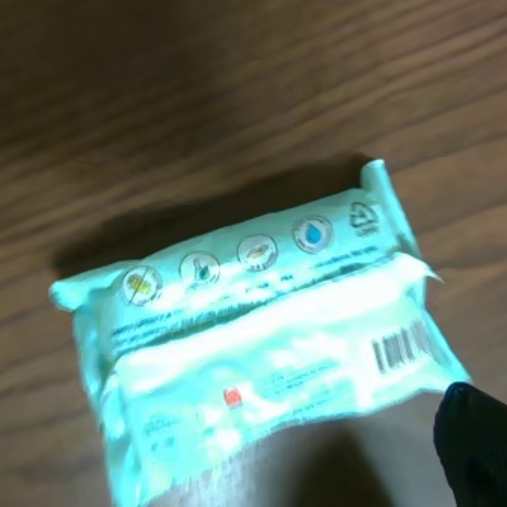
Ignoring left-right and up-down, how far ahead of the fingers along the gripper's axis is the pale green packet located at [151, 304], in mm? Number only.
57
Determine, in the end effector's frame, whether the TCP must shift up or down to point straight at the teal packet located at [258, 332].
down
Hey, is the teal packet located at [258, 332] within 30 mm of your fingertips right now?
no
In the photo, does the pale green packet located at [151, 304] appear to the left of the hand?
yes
